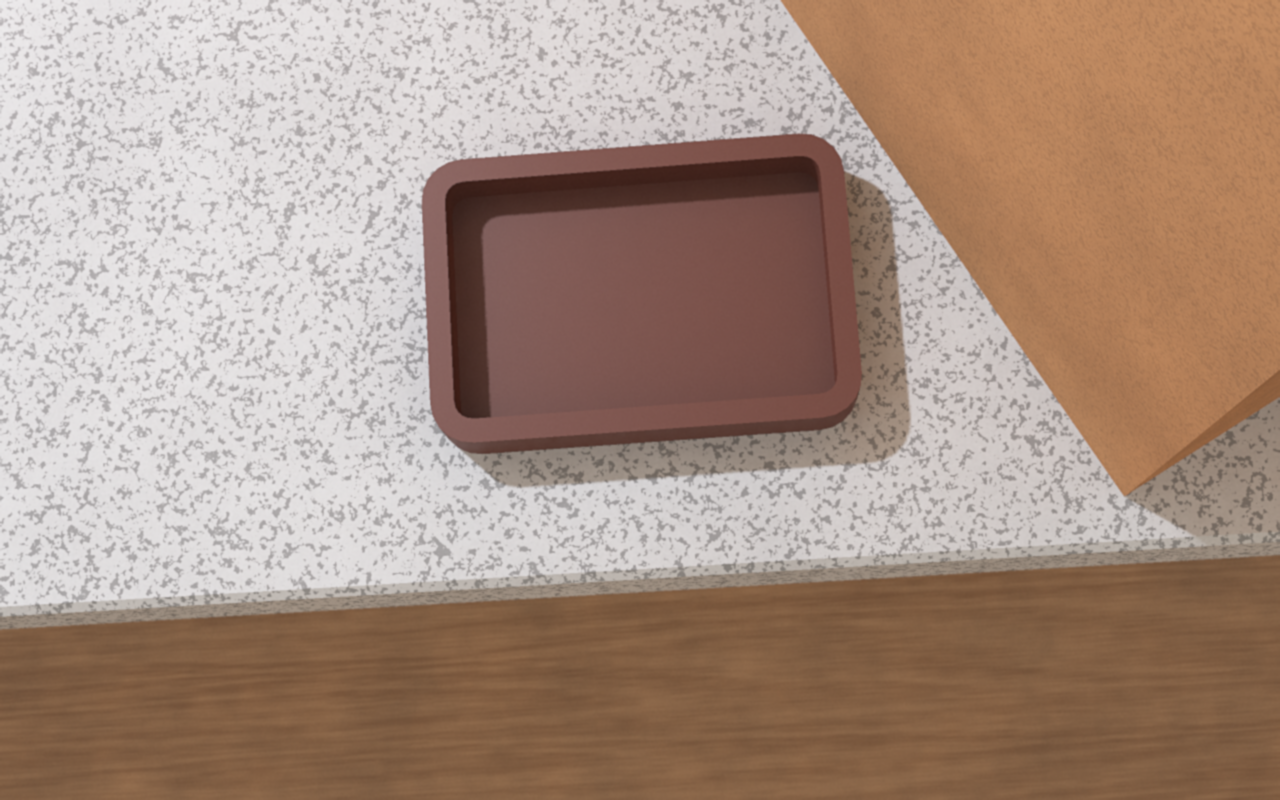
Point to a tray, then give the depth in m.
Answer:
(640,294), 0.446 m

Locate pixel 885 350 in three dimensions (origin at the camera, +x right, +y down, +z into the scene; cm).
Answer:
(5.5, -1.1, 44.4)

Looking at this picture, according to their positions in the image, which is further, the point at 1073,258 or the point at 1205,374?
the point at 1073,258

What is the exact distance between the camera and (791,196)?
1.473 ft

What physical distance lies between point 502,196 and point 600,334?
39mm

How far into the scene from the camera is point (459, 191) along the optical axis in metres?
0.45

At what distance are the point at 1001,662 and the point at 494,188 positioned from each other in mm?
797

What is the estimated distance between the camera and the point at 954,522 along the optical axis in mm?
436

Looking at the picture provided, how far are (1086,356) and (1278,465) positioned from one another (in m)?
0.06

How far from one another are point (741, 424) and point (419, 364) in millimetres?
75

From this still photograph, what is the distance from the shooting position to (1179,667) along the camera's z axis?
1173mm

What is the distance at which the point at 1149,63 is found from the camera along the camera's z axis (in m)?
0.29

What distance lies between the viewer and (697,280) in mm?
446

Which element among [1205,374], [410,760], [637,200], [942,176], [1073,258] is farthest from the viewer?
[410,760]

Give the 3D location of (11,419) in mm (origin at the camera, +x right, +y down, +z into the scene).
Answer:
(-142, 4, 451)

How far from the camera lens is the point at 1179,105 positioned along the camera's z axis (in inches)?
11.26

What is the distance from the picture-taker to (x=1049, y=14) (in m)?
0.31

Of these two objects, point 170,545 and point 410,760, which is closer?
point 170,545
